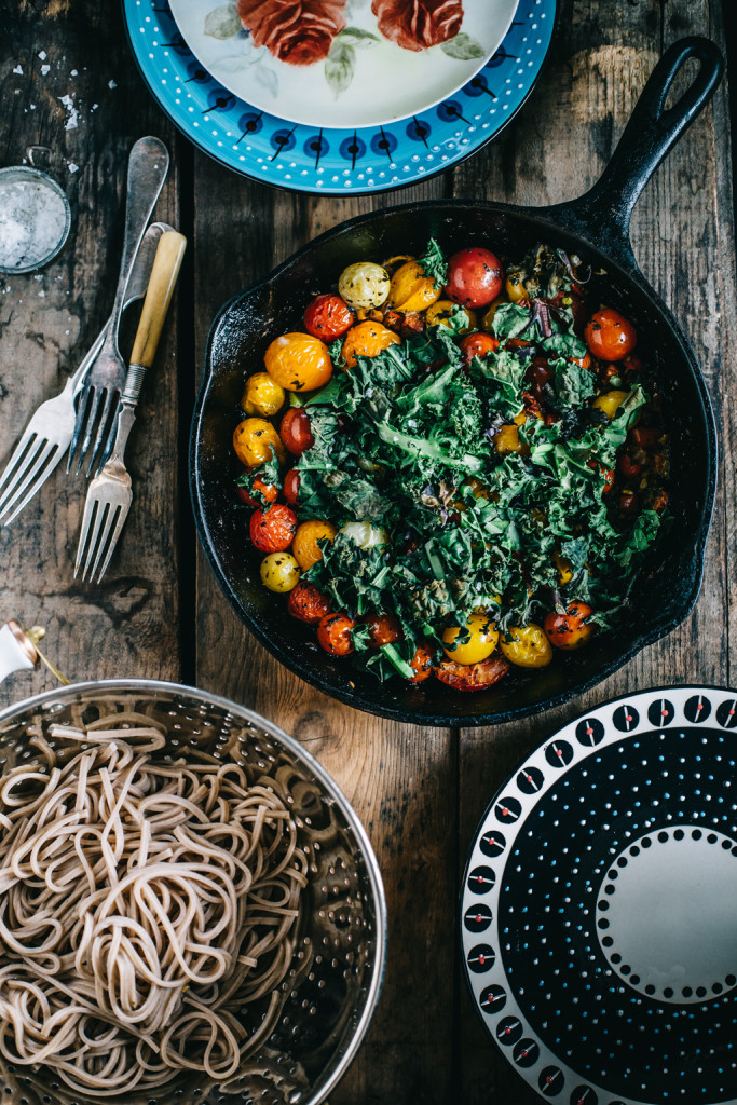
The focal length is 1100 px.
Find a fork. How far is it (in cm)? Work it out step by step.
Pixel: (113, 472)
Opposite edges: (84, 578), (174, 230)
Size in pixels = sqrt((174 - 84)^2 + (578 - 230)^2) = 359 px
Actual size ≈ 20.1 cm
Depth = focal length * actual size / size in pixels = 1100 * 20.1 / 359 = 61.6 cm
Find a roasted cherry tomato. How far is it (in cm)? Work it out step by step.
Pixel: (472, 673)
Opposite edges: (436, 677), (508, 670)
Size in pixels = sqrt((508 - 436)^2 + (677 - 670)^2) = 72 px
Actual size ≈ 3.8 cm
Depth = focal length * actual size / size in pixels = 1100 * 3.8 / 72 = 58.1 cm
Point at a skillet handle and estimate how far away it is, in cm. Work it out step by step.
Pixel: (643, 148)
Opposite edges: (588, 239), (707, 40)
Size in pixels = sqrt((707 - 588)^2 + (239 - 40)^2) = 232 px
Actual size ≈ 11.6 cm
Depth = focal length * actual size / size in pixels = 1100 * 11.6 / 232 = 55.0 cm
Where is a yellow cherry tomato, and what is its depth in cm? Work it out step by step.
Pixel: (298, 362)
Opposite edges: (267, 353), (331, 371)
Size in pixels = sqrt((331 - 267)^2 + (371 - 353)^2) = 66 px
Actual size ≈ 3.5 cm
Depth = focal length * actual size / size in pixels = 1100 * 3.5 / 66 = 58.3 cm
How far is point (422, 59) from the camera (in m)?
0.60
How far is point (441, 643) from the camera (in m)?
0.57
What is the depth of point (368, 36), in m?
0.60
